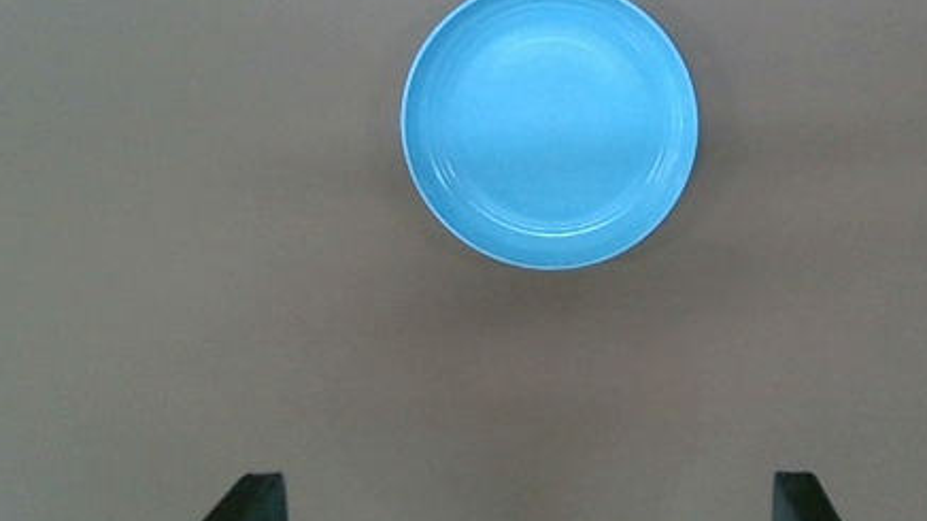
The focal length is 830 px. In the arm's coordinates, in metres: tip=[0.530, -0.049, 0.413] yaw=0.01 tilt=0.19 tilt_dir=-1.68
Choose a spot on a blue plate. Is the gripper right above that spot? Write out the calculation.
Blue plate: pixel (547, 94)
Where the gripper would land: (582, 103)
Offset right in the picture ≈ -0.023 m
Offset up in the picture ≈ 0.006 m
Picture right, in the arm's axes = (cos(yaw), sin(yaw)) = (cos(0.01), sin(0.01)) = (1.000, 0.010)
Picture up, in the arm's axes = (-sin(yaw), cos(yaw)) = (-0.010, 1.000)
Move = offset right × picture right + offset up × picture up = -0.023 × (1.000, 0.010) + 0.006 × (-0.010, 1.000) = (-0.023, 0.006) m
Goal = tip + move = (0.530, -0.049) + (-0.023, 0.006) = (0.507, -0.043) m
Distance to move = √((-0.023)² + 0.006²) = 0.024 m
Lined up (within 0.02 m)? 0.024 ≥ 0.02, so no
